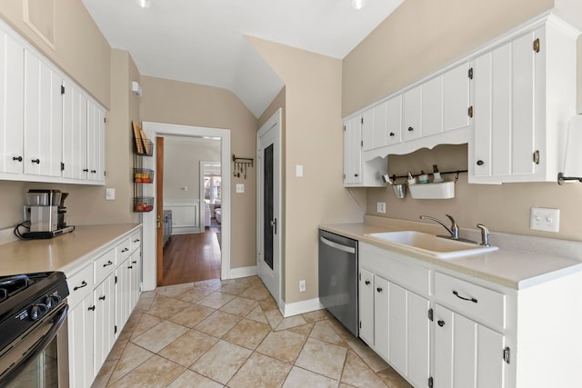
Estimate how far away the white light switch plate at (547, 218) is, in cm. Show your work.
Endpoints: (529, 220), (560, 220)
True size ≈ 17.0 cm
Apparent size = 560 − 529 = 31 px
Focal length ≈ 240 px
Depth = focal length × true size / apparent size = 240 × 17.0 / 31 = 131.6 cm
